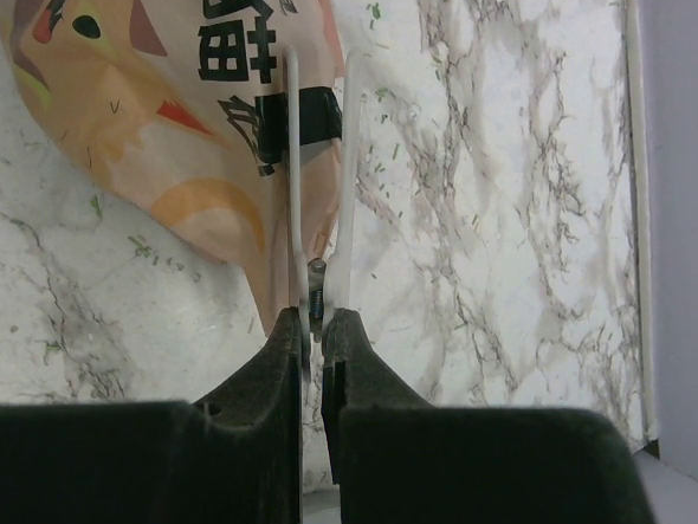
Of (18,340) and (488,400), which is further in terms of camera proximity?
(488,400)

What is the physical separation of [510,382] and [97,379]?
347mm

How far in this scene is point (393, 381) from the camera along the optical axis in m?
0.088

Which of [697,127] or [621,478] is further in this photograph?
[697,127]

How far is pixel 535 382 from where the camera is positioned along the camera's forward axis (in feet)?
1.493

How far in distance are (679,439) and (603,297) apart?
23.8 cm

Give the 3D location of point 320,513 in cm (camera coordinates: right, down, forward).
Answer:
(-2.2, 19.1, 35.1)

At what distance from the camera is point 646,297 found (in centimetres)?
51.9

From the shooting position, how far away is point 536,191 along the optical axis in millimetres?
415

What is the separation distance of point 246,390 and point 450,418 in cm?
5.6

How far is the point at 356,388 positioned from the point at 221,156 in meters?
0.120

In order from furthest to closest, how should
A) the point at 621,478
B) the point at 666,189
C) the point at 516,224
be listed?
1. the point at 666,189
2. the point at 516,224
3. the point at 621,478

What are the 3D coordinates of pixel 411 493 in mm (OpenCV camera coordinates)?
(4, 15, 31)

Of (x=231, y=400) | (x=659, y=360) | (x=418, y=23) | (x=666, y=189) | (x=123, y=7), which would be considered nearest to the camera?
(x=231, y=400)

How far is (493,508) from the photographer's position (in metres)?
0.030

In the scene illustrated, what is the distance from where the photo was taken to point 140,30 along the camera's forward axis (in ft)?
0.507

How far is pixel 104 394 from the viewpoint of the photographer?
11.01 inches

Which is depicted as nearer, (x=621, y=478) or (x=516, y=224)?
(x=621, y=478)

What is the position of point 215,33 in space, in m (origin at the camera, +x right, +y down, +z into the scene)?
(-0.042, -0.072, 0.146)

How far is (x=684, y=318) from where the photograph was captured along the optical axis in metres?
0.512

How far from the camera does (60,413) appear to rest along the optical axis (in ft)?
0.111

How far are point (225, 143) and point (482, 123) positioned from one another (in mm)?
266

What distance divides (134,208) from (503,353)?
33.1 centimetres
